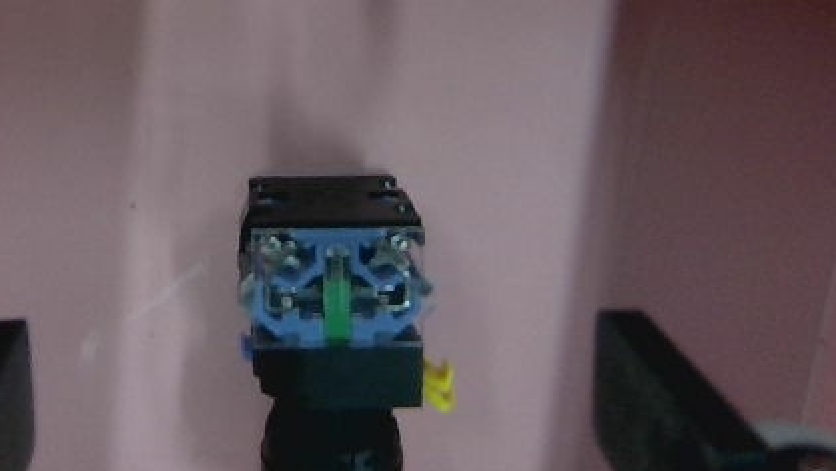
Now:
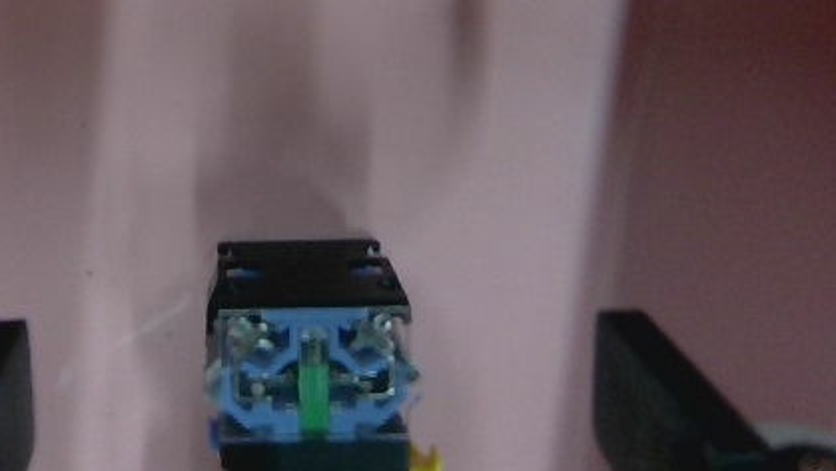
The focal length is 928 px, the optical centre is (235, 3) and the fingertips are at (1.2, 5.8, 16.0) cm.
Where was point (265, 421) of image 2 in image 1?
[294, 329]
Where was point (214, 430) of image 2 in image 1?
[247, 342]
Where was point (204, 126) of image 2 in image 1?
[238, 73]
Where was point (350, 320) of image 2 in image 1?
[370, 239]
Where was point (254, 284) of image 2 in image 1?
[283, 209]
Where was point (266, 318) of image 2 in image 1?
[294, 237]
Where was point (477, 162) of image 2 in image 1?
[485, 106]
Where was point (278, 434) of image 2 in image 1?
[305, 341]
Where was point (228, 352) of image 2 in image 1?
[260, 268]
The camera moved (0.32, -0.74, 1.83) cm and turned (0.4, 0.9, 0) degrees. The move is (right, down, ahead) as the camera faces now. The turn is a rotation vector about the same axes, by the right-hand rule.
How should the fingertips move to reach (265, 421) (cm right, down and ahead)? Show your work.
Match in image 1: (294, 329)
Lens distortion: small
Corrected for the turn = (294, 329) rotated by (-0.4, -0.9, 0) degrees = (280, 336)
Shift in y = 336 - 421 = -85 px
Pixels from centre = 336 - 3 = 333 px
Depth = (focal length * move down - pixels from centre * move ahead) / shift = (928 * (-0.74) - 333 * 1.83) / (-85) = (-686.72 - 609.39) / (-85) = -1296.11 / (-85) = 15.2 cm
Right of the camera = (x - centre x) * depth / focal length = (265 - 235) * 15.2 / 928 = 0.5 cm
Down from the camera = (y - centre y) * depth / focal length = (421 - 3) * 15.2 / 928 = 6.8 cm
From the fingertips = (right, down, depth) - fingertips = (0.5, 6.8, 15.2) - (1.2, 5.8, 16.0) = (-0.7, 1.0, -0.8) cm
Is that point where the fingertips would close? maybe
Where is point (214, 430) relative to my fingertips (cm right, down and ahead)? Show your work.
Match in image 1: (247, 342)
Lens distortion: small
Corrected for the turn = (247, 342) rotated by (-0.4, -0.9, 0) degrees = (232, 349)
Shift in y = 349 - 430 = -81 px
Pixels from centre = 349 - 3 = 346 px
Depth = (focal length * move down - pixels from centre * move ahead) / shift = (928 * (-0.74) - 346 * 1.83) / (-81) = (-686.72 - 633.18) / (-81) = -1319.9 / (-81) = 16.3 cm
Right of the camera = (x - centre x) * depth / focal length = (214 - 235) * 16.3 / 928 = -0.4 cm
Down from the camera = (y - centre y) * depth / focal length = (430 - 3) * 16.3 / 928 = 7.5 cm
From the fingertips = (right, down, depth) - fingertips = (-0.4, 7.5, 16.3) - (1.2, 5.8, 16.0) = (-1.6, 1.7, 0.3) cm
Is that point where the fingertips would close? maybe
